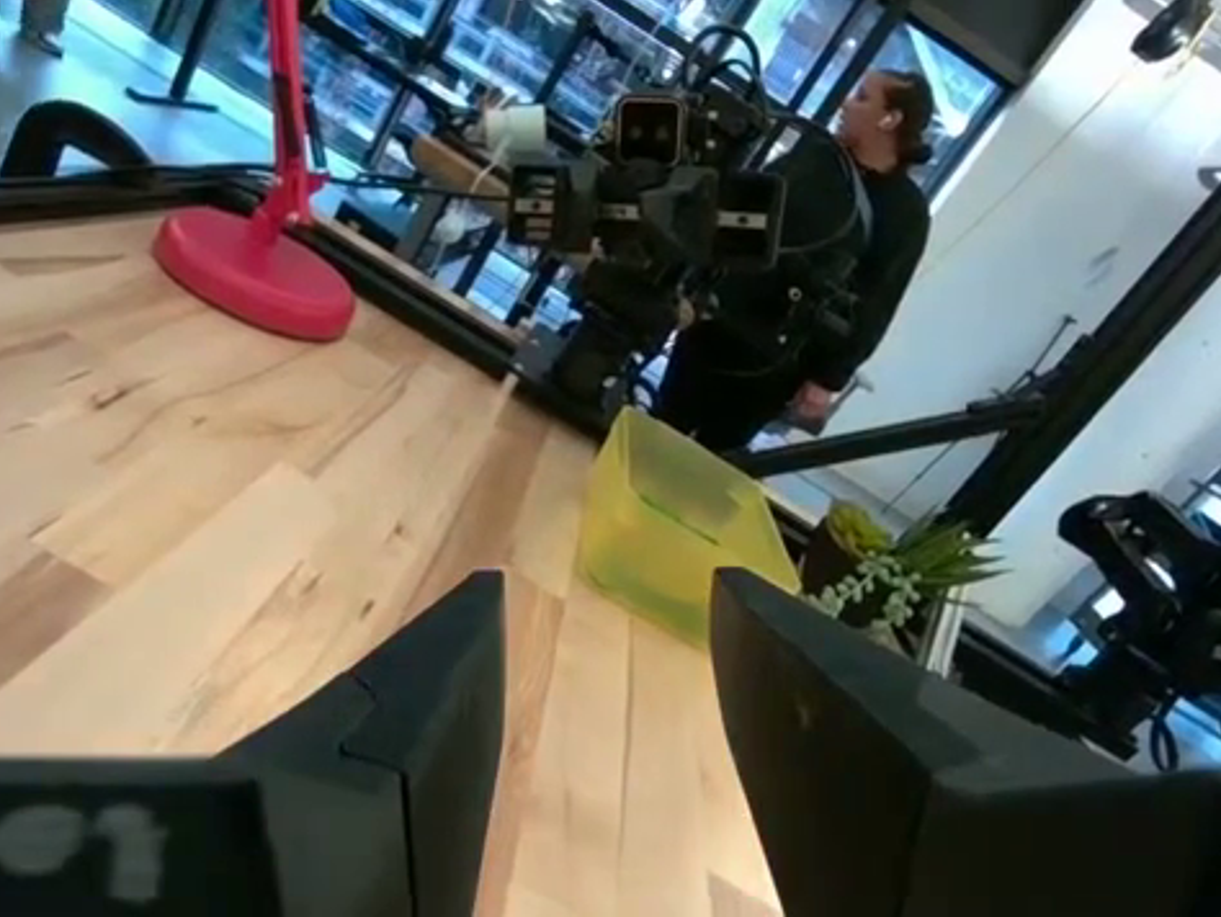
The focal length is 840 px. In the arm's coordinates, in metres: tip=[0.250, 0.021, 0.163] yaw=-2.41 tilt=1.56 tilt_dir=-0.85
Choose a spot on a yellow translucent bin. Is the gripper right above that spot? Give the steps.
Yellow translucent bin: pixel (647, 521)
Going straight down, the gripper lands: below the picture
Gap right in the picture ~ 0.121 m
Gap up in the picture ~ 0.354 m
Picture right, in the arm's axes = (cos(yaw), sin(yaw)) = (cos(-2.41), sin(-2.41)) = (-0.744, -0.668)
Picture up, in the arm's axes = (-sin(yaw), cos(yaw)) = (0.668, -0.744)
Move = gap right * picture right + gap up * picture up = 0.121 * (-0.744, -0.668) + 0.354 * (0.668, -0.744) = (0.146, -0.344) m
Target = tip + move = (0.250, 0.021) + (0.146, -0.344) = (0.396, -0.323) m
Distance to move = sqrt(0.146**2 + (-0.344)**2) = 0.374 m
Lined up (within 0.02 m)? 0.374 >= 0.02, so no
